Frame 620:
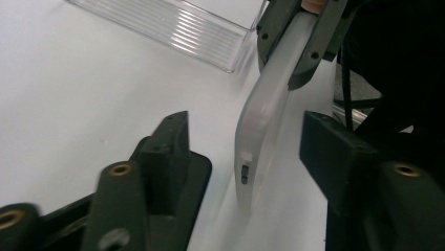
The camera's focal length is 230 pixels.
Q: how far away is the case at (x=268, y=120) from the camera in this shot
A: about 8.7 cm
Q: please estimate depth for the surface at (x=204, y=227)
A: about 20.9 cm
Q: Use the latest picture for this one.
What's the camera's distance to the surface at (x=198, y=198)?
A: about 21.1 cm
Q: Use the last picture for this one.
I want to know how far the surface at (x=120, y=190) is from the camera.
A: about 6.2 cm
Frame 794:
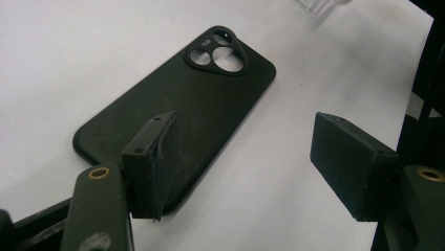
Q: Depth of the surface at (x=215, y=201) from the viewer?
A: about 15.1 cm
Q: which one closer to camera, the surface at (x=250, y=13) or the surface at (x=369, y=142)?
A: the surface at (x=369, y=142)
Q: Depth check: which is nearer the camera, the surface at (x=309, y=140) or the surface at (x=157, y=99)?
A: the surface at (x=157, y=99)
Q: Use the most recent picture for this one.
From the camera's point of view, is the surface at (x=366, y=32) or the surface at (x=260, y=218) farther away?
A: the surface at (x=366, y=32)
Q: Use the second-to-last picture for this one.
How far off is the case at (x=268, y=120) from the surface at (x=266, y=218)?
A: about 17.4 cm
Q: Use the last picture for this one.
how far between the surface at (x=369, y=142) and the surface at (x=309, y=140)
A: about 12.7 cm
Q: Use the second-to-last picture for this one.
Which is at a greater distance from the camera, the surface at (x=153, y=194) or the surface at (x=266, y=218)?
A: the surface at (x=266, y=218)
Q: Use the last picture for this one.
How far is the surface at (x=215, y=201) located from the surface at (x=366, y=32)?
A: about 32.0 cm
